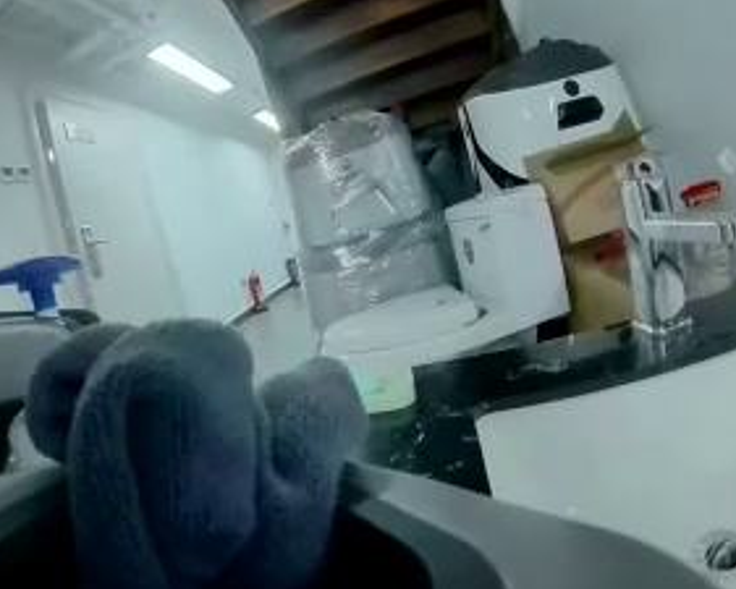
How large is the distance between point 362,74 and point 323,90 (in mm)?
233

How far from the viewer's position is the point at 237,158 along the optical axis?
4216mm

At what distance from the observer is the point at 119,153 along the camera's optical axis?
227.4 cm

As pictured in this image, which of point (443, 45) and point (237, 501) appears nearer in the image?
point (237, 501)

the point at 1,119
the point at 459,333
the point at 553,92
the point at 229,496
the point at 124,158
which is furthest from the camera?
the point at 124,158

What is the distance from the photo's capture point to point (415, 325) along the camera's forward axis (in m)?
1.055

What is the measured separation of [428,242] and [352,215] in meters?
0.274

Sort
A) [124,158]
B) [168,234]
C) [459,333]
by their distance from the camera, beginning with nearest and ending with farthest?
[459,333] → [124,158] → [168,234]

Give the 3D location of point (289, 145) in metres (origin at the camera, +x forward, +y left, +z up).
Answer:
(1.399, 0.267, 0.552)

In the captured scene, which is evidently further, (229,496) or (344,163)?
(344,163)

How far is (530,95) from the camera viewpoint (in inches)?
47.75

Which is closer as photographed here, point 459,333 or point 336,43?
point 459,333

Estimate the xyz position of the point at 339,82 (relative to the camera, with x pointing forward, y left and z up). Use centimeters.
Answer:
(206.0, 10.0, 116.1)

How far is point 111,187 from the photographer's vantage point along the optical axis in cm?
214.9

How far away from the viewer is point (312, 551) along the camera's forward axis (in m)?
0.076

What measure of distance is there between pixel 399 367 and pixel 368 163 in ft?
3.436

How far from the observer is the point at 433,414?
1.224 feet

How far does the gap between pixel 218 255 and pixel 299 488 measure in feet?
11.911

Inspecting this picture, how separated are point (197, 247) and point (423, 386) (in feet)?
10.121

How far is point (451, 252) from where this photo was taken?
1446 mm

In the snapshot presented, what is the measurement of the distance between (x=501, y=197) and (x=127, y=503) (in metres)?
1.063

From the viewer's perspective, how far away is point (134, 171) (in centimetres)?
241.8

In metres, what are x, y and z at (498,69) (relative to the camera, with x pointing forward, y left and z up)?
(1.285, -0.482, 0.730)
